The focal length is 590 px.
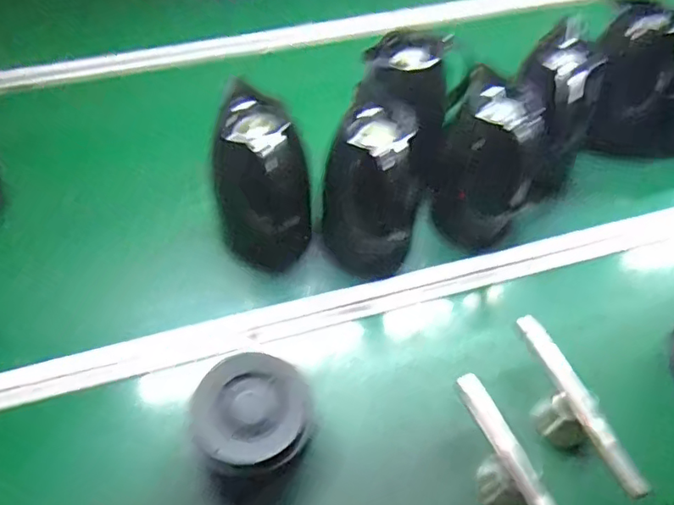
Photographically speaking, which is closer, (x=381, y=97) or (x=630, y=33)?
(x=381, y=97)

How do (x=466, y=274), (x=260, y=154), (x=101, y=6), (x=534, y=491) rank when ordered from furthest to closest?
(x=101, y=6) → (x=466, y=274) → (x=260, y=154) → (x=534, y=491)

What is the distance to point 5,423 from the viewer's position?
2.069 feet

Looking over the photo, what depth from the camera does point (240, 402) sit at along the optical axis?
583 millimetres

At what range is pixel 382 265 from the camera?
757 millimetres

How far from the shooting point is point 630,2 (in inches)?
29.29

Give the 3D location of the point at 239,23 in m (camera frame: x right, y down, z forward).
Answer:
(-0.198, -0.466, 1.194)

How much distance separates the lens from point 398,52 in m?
0.71

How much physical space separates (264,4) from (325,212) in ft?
2.01

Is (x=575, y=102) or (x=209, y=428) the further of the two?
(x=575, y=102)

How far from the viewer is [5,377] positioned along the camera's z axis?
2.142ft

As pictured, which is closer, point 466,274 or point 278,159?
point 278,159

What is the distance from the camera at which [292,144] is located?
0.63 meters

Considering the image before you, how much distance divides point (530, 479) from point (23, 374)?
54.4cm

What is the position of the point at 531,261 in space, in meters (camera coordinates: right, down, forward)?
(0.257, 0.012, 0.768)

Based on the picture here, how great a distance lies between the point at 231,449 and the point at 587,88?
0.57m

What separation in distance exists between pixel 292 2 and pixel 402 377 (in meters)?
0.81

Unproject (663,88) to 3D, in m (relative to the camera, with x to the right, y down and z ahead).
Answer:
(0.455, -0.229, 0.810)

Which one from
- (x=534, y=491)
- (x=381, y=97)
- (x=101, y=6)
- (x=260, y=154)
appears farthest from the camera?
(x=101, y=6)

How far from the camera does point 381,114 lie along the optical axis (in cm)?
66.2

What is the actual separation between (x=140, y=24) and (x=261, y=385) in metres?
0.86

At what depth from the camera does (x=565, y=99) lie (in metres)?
0.68

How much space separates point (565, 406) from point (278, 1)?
3.036ft
